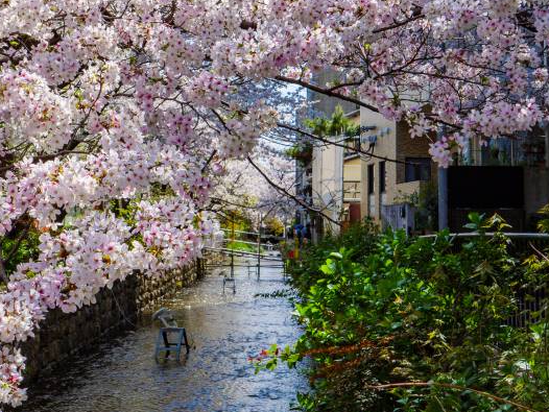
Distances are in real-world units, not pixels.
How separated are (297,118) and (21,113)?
741 inches

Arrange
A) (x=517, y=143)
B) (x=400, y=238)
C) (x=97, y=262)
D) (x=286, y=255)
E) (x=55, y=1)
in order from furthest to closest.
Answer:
(x=286, y=255) > (x=517, y=143) > (x=400, y=238) > (x=55, y=1) > (x=97, y=262)

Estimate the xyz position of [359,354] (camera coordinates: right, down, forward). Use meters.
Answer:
(0.54, 0.95, 5.62)

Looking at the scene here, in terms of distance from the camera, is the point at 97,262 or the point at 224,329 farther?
the point at 224,329

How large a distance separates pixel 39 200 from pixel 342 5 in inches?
112

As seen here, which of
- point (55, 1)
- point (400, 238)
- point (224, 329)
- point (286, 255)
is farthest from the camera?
point (286, 255)

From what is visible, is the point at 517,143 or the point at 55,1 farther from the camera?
the point at 517,143

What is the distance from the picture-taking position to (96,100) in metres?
4.73

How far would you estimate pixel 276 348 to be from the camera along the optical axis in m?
6.27

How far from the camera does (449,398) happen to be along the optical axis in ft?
12.5

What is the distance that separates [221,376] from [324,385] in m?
6.11

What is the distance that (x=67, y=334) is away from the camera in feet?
43.7

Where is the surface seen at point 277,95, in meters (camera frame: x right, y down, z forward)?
(0.05, -2.54, 19.67)

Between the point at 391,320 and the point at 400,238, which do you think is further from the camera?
the point at 400,238

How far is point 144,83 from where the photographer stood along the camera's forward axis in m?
5.25

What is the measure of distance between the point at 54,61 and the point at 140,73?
55 cm

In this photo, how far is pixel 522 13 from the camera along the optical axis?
9428 mm

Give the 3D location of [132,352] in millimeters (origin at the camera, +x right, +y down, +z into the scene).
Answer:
(-2378, 2436, 14261)

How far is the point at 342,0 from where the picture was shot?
5.88m

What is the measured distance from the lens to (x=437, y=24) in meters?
6.67

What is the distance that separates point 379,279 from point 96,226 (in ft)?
11.8

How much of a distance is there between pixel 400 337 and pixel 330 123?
3337cm

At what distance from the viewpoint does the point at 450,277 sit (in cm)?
595
